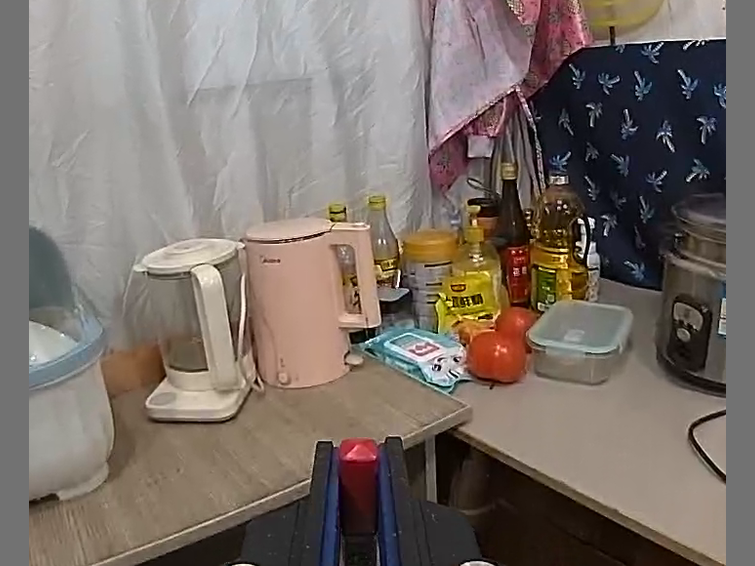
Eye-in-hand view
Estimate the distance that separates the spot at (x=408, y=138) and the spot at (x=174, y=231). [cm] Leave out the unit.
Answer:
48.4
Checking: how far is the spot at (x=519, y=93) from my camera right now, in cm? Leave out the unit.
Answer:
121.4
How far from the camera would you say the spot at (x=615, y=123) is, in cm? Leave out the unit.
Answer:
114.8
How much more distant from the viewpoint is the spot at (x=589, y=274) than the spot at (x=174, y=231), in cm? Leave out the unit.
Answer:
19.7
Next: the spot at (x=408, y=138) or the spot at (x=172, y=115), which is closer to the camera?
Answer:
spot at (x=172, y=115)
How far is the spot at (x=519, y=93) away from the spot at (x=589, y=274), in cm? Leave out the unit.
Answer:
41.3
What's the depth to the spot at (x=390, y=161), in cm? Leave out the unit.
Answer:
113.3
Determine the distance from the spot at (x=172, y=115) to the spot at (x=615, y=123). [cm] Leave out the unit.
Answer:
84.9
